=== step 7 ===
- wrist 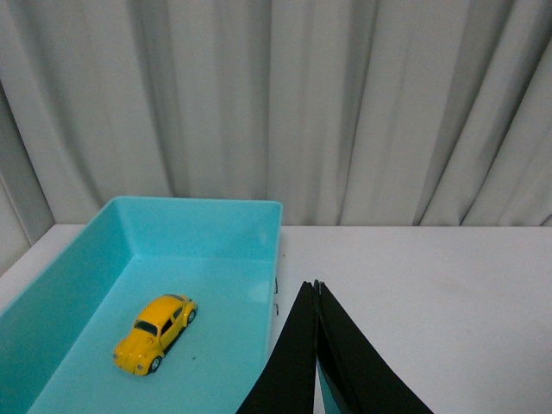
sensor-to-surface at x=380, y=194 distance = 57 cm
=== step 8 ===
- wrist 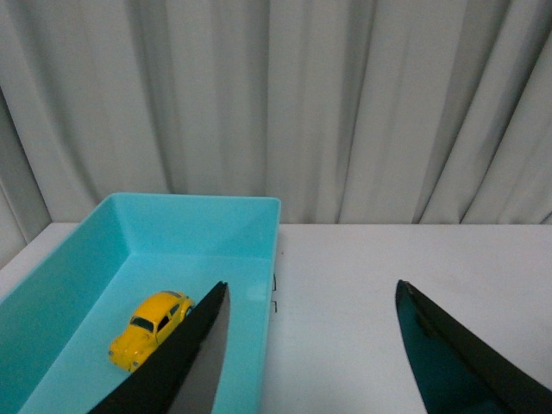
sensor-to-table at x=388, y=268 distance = 51 cm
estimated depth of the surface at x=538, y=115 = 48 cm
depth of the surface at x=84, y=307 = 41 cm
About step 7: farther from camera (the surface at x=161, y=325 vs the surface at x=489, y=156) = the surface at x=489, y=156
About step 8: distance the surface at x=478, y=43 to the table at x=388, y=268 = 33 cm
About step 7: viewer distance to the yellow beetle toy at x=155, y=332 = 36 cm
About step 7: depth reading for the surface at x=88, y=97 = 49 cm
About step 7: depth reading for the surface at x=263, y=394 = 6 cm
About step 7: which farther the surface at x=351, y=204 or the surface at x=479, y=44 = the surface at x=351, y=204
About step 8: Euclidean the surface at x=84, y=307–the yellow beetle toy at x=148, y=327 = 11 cm
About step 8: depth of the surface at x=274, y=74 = 46 cm
